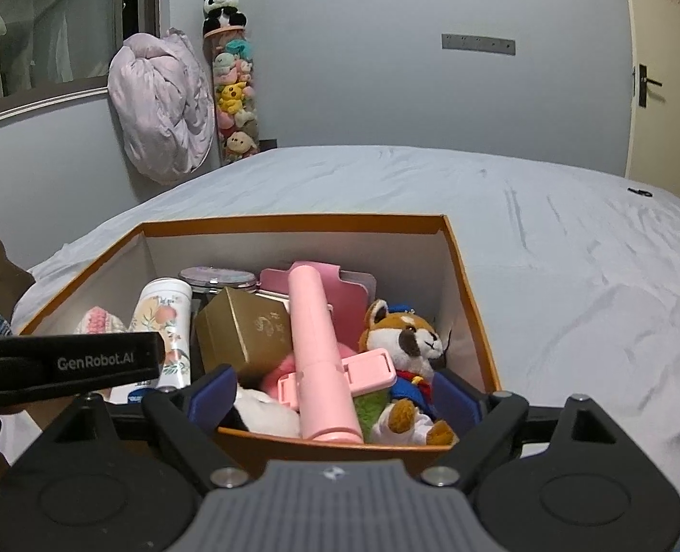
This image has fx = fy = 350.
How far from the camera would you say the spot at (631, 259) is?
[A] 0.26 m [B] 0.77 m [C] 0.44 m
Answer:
C
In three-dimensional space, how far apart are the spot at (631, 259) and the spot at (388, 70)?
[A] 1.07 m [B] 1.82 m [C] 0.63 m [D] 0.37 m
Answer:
B
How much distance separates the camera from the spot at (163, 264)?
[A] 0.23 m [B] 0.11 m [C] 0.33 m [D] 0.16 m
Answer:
C
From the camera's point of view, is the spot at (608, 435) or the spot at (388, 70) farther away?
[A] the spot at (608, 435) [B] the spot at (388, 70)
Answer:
B
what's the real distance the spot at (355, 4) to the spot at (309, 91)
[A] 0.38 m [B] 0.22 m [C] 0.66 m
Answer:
C
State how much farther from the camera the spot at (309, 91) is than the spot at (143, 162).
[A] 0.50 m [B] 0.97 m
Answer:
A
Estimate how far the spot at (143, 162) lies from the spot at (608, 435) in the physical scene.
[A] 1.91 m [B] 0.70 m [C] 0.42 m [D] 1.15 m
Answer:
A
